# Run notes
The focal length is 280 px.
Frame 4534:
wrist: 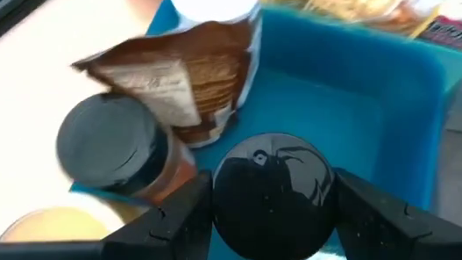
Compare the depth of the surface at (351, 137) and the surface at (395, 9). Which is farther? surface at (351, 137)
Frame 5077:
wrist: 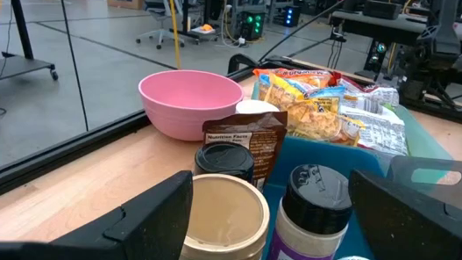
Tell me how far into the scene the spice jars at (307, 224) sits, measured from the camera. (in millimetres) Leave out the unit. 172
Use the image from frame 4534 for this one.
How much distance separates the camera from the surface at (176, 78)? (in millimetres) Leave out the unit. 139
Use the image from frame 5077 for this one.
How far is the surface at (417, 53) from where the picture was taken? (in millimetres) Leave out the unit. 604
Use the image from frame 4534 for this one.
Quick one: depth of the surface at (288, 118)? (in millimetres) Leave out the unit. 228
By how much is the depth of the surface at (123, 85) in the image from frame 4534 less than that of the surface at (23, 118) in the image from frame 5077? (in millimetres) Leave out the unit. 1972
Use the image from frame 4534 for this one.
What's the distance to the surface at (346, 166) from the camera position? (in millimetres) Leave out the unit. 214
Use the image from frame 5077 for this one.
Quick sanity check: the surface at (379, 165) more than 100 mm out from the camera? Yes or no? yes
